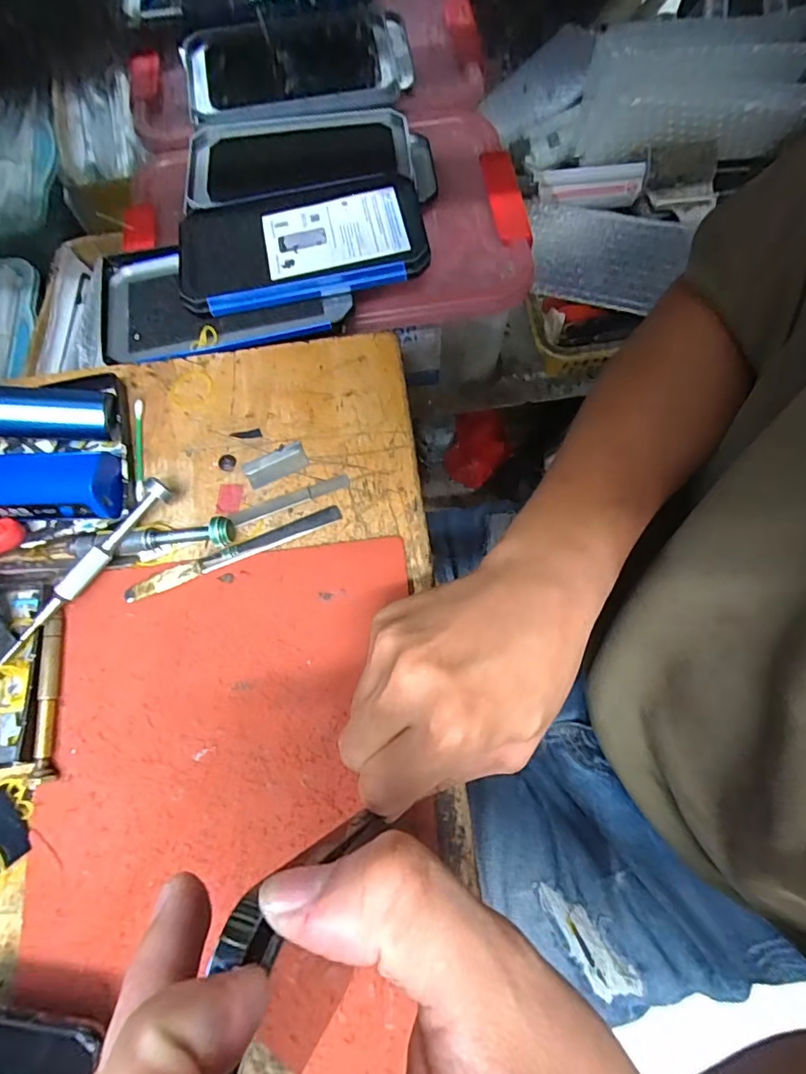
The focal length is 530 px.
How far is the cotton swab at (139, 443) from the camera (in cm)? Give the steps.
Opposite edges: (139, 399), (139, 499)
Real size parallel to the image plane ≈ 6.3 cm
Size in pixels = 499 - 399 = 100 px
Distance from the camera = focal length × real size / size in pixels = 530 × 6.3 / 100 = 33.4 cm
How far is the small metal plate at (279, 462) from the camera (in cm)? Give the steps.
Opposite edges: (245, 477), (305, 452)
Real size parallel to the image plane ≈ 4.0 cm
Size in pixels = √((305 - 245)² + (477 - 452)²) = 65 px
Distance from the camera = focal length × real size / size in pixels = 530 × 4.0 / 65 = 32.6 cm
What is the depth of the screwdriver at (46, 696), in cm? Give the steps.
Opposite edges: (53, 617), (42, 781)
Real size parallel to the image plane ≈ 8.8 cm
Size in pixels = √((53 - 42)² + (781 - 617)²) = 164 px
Distance from the camera = focal length × real size / size in pixels = 530 × 8.8 / 164 = 28.4 cm
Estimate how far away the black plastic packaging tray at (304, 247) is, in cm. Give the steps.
Opposite edges: (178, 269), (424, 225)
Real size parallel to the image plane ≈ 17.9 cm
Size in pixels = √((424 - 178)² + (269 - 225)²) = 250 px
Distance from the camera = focal length × real size / size in pixels = 530 × 17.9 / 250 = 37.9 cm
